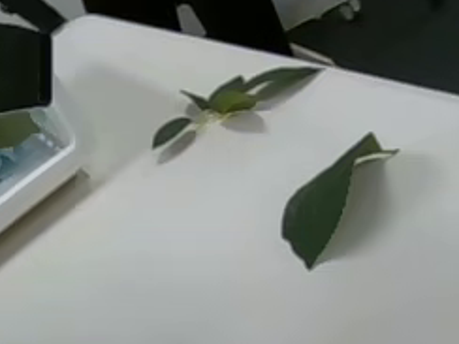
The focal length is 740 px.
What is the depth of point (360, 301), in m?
0.437
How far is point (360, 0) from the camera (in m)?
2.407
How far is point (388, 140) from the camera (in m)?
0.536
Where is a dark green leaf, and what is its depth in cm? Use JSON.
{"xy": [309, 220], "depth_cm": 49.2}
